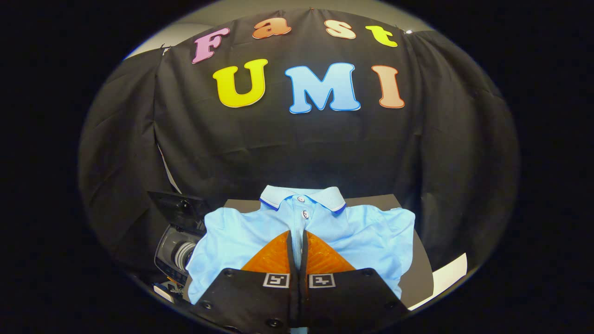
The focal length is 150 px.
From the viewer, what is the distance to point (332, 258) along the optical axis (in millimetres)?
93

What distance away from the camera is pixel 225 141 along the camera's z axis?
0.795 metres

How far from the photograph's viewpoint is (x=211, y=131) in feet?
2.465

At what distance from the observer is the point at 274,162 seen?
0.855m

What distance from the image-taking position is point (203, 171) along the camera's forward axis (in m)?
0.847

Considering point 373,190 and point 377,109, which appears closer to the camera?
point 377,109

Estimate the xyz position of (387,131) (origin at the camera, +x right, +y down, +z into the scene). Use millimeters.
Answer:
(465, -261, 694)

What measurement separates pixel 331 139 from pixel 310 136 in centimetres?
11.2

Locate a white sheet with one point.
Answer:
[448,278]

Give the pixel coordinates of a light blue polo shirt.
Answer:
(362, 237)

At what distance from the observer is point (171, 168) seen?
0.747 meters

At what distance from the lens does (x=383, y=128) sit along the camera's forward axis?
690 millimetres

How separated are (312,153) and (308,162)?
0.059 metres

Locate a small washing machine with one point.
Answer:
(178,252)

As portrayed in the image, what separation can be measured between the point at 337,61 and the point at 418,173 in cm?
85.1

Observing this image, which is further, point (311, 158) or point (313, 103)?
point (311, 158)

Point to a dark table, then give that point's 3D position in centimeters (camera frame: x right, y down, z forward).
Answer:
(371, 200), at (15.9, 7.1, 31.4)

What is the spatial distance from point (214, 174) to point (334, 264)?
0.982 metres

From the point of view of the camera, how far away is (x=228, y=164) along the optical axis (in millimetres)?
861

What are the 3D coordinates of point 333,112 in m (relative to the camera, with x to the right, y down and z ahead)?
(0.161, -0.347, 0.683)
